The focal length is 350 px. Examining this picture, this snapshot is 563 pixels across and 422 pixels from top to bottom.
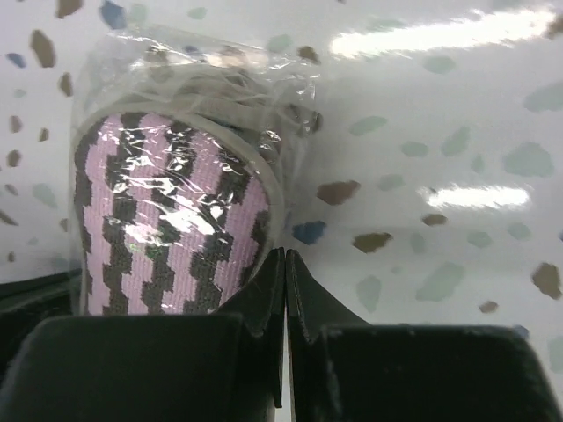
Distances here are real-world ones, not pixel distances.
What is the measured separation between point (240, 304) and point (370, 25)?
125 mm

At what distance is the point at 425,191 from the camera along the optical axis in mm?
160

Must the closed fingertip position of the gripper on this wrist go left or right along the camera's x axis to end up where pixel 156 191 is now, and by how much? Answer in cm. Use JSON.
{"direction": "left", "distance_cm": 4.9}

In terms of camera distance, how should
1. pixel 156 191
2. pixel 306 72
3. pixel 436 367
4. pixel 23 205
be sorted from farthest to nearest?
1. pixel 23 205
2. pixel 306 72
3. pixel 156 191
4. pixel 436 367

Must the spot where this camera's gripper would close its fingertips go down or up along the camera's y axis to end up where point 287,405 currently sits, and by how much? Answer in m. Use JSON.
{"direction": "down", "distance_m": 0.045}

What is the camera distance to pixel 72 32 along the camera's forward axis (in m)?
0.18

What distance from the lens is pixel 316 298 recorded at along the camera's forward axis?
0.300 feet

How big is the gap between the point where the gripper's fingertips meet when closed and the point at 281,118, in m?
0.06

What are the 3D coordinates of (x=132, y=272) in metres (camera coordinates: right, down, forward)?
(-0.066, 0.024, 0.146)

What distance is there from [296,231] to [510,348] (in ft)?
0.50

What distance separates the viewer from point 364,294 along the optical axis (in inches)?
7.30

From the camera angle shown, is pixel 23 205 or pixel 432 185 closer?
pixel 432 185

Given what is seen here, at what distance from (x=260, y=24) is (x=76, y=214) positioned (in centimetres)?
11.5

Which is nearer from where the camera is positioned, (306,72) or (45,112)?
(306,72)

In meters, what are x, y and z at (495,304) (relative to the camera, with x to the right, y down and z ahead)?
(0.102, 0.044, 0.169)

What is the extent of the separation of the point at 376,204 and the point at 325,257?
0.04 m

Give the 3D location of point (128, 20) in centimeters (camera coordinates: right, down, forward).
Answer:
(-7.8, -9.6, 16.8)

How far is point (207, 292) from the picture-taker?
0.464ft

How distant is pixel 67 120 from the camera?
19.6cm

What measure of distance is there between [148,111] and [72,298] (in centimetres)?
13.8

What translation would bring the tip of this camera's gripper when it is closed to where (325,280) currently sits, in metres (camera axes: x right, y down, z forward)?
(0.021, 0.017, 0.039)

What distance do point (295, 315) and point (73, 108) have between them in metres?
0.19

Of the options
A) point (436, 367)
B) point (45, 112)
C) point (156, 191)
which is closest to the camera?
point (436, 367)

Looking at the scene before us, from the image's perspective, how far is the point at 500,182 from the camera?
0.15 m

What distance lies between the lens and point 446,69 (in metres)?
0.14

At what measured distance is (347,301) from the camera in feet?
0.62

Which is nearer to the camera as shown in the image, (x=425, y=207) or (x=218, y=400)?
(x=218, y=400)
